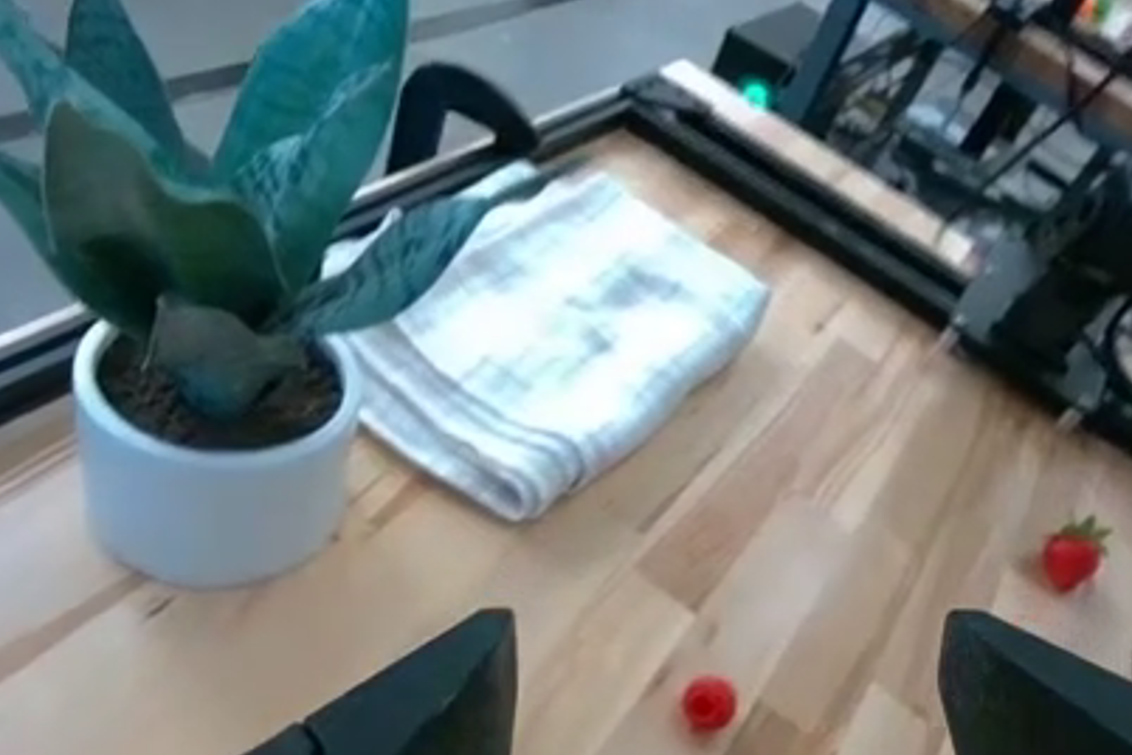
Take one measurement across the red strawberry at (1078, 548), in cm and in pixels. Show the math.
Real size ≈ 4.3 cm
Edge pixels: (1047, 580), (1099, 528)
Apparent size = sqrt((1099 - 1047)^2 + (580 - 528)^2) = 74 px
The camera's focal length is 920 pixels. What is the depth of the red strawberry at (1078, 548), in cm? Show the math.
Distance = focal length * real size / apparent size = 920 * 4.3 / 74 = 53.5 cm
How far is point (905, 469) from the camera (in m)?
0.57
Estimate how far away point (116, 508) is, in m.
0.33
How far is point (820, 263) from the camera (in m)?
0.71
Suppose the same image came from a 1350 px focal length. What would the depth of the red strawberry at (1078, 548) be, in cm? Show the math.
Distance = focal length * real size / apparent size = 1350 * 4.3 / 74 = 78.4 cm
